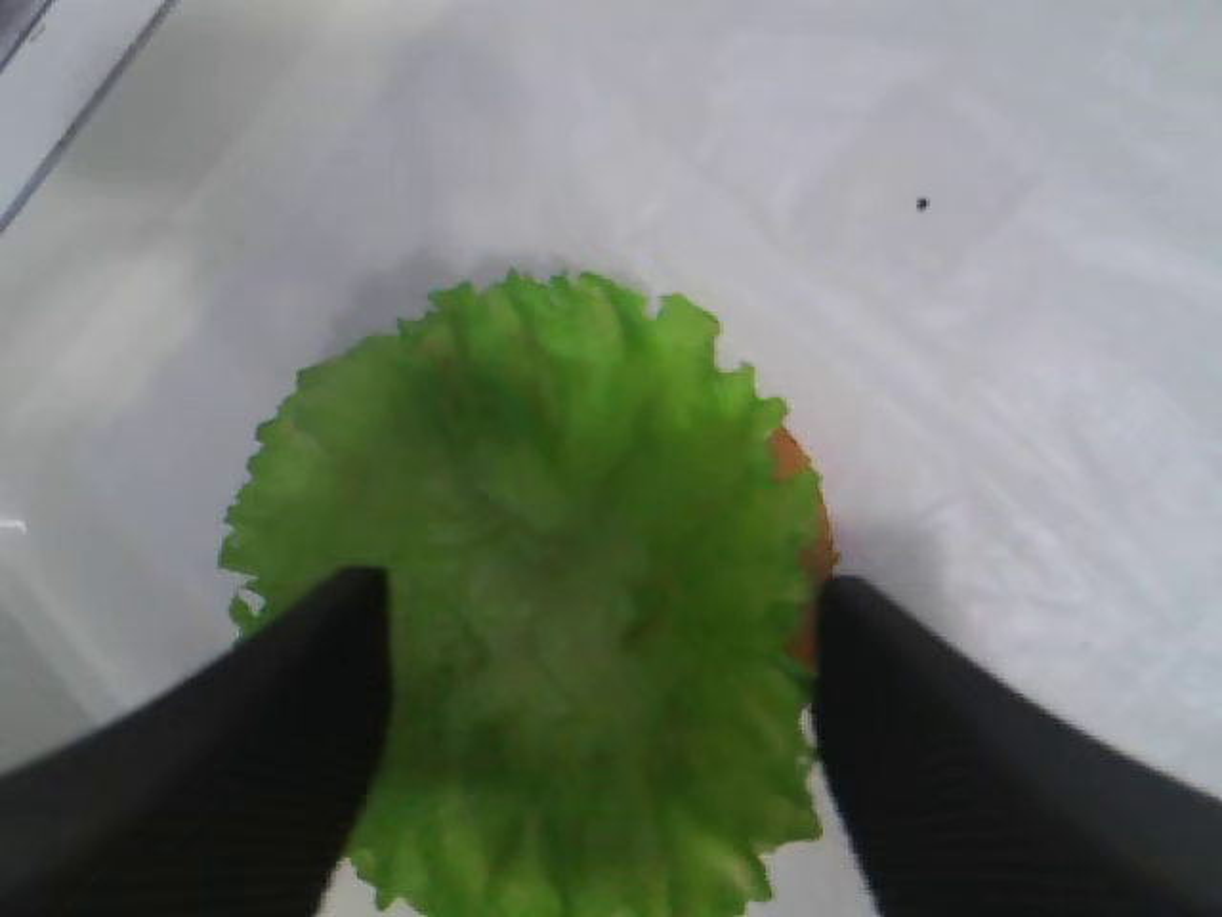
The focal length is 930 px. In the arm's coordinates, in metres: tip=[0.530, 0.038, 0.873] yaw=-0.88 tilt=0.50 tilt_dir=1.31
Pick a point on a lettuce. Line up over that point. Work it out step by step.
Lettuce: at (545, 612)
Spot straight below the gripper: (645, 602)
Offset right in the picture ≈ -0.015 m
Offset up in the picture ≈ -0.002 m
Picture right, in the arm's axes = (cos(yaw), sin(yaw)) = (cos(-0.88), sin(-0.88)) = (0.637, -0.771)
Picture up, in the arm's axes = (-sin(yaw), cos(yaw)) = (0.771, 0.637)
Move = offset right × picture right + offset up × picture up = -0.015 × (0.637, -0.771) + (-0.002) × (0.771, 0.637) = (-0.011, 0.010) m
Goal = tip + move = (0.530, 0.038) + (-0.011, 0.010) = (0.519, 0.048) m
Distance to move = √((-0.011)² + 0.010²) = 0.015 m
Already lined up (within 0.02 m)? 0.015 < 0.02, so yes
